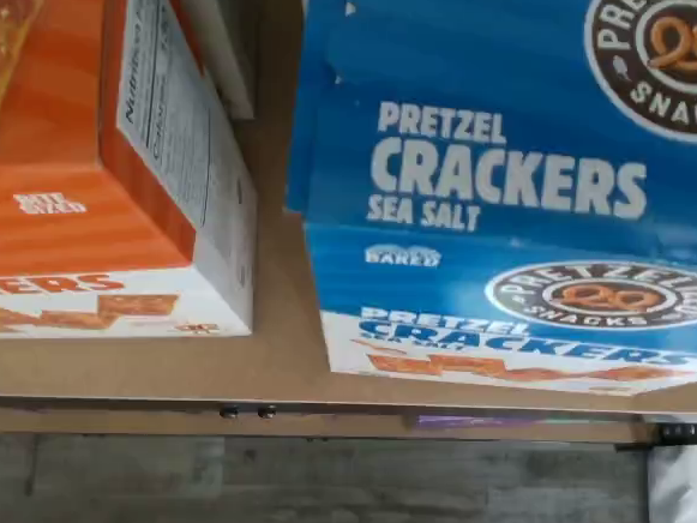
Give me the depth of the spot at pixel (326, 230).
Somewhere near 0.138 metres.
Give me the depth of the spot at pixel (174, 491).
Somewhere near 1.005 metres.
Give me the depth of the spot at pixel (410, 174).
Somewhere near 0.135 metres.
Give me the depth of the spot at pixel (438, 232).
Somewhere near 0.135 metres.
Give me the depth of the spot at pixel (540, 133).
Somewhere near 0.136 metres.
